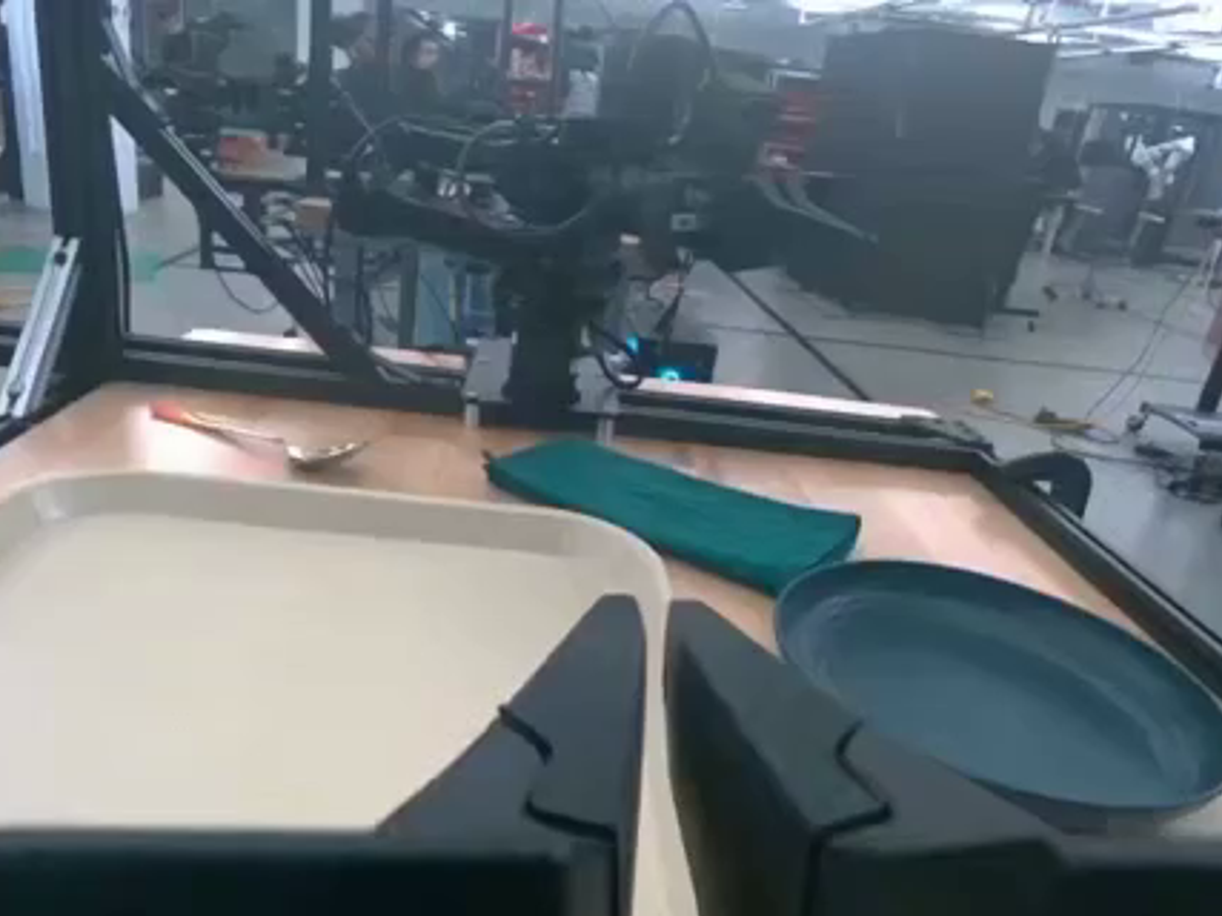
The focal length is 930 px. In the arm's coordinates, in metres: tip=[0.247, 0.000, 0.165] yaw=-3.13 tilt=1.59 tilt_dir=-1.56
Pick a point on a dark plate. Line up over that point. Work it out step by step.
Dark plate: at (974, 668)
Going straight down, the gripper lands: below the picture
Offset right in the picture ≈ 0.221 m
Offset up in the picture ≈ 0.327 m
Picture right, in the arm's axes = (cos(yaw), sin(yaw)) = (cos(-3.13), sin(-3.13)) = (-1.000, -0.012)
Picture up, in the arm's axes = (-sin(yaw), cos(yaw)) = (0.012, -1.000)
Move = offset right × picture right + offset up × picture up = 0.221 × (-1.000, -0.012) + 0.327 × (0.012, -1.000) = (-0.217, -0.330) m
New position = tip + move = (0.247, 0.000) + (-0.217, -0.330) = (0.030, -0.330) m
Distance to move = √((-0.217)² + (-0.330)²) = 0.395 m
Already lined up (within 0.02 m)? 0.395 ≥ 0.02, so no
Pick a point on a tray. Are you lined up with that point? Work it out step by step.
Tray: at (47, 685)
Going straight down, the gripper lands: below the picture
Offset right in the picture ≈ -0.206 m
Offset up in the picture ≈ 0.239 m
Picture right, in the arm's axes = (cos(yaw), sin(yaw)) = (cos(-3.13), sin(-3.13)) = (-1.000, -0.012)
Picture up, in the arm's axes = (-sin(yaw), cos(yaw)) = (0.012, -1.000)
Move = offset right × picture right + offset up × picture up = -0.206 × (-1.000, -0.012) + 0.239 × (0.012, -1.000) = (0.209, -0.237) m
New position = tip + move = (0.247, 0.000) + (0.209, -0.237) = (0.456, -0.237) m
Distance to move = √(0.209² + (-0.237)²) = 0.316 m
Lined up (within 0.02 m)? 0.316 ≥ 0.02, so no
